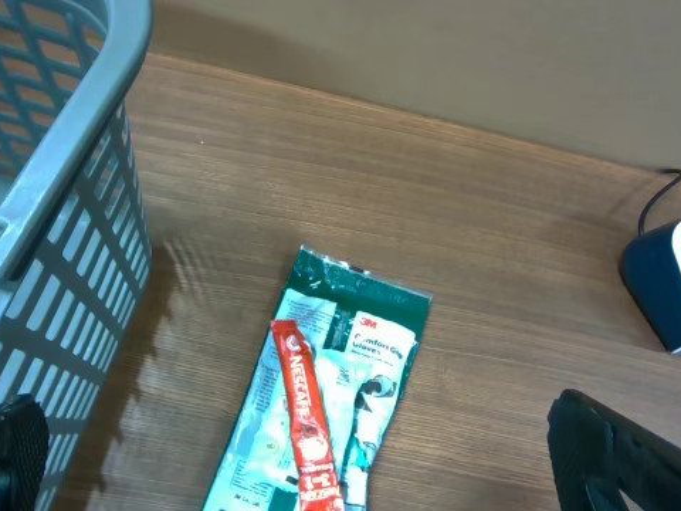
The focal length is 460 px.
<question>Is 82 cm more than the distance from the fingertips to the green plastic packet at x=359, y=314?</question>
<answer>yes</answer>
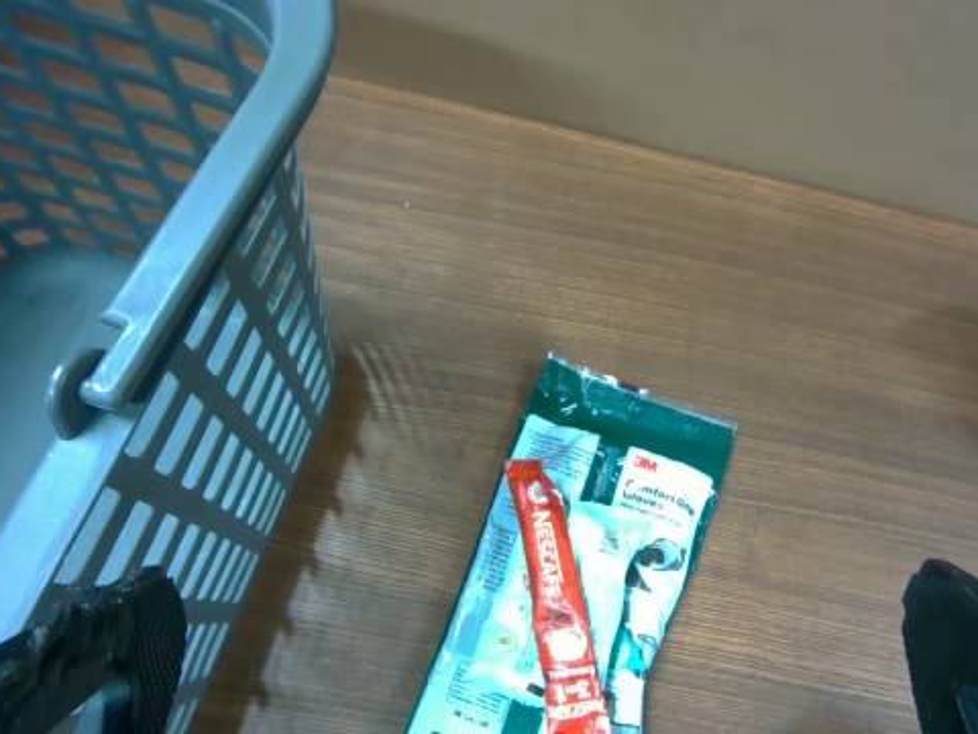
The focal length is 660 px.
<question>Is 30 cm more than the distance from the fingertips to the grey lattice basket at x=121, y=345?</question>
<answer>yes</answer>
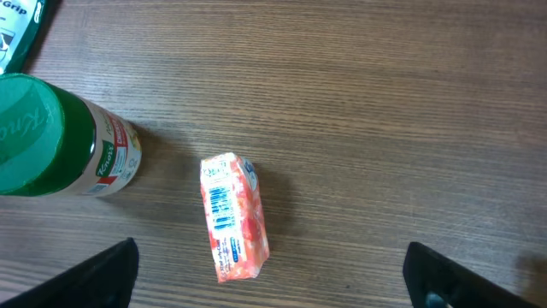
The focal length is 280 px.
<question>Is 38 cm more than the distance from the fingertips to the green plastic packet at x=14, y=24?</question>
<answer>yes</answer>
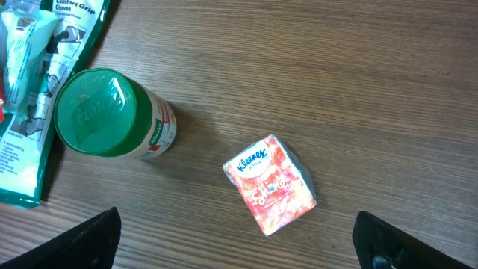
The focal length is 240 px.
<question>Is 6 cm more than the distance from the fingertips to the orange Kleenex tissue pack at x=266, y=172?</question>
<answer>no</answer>
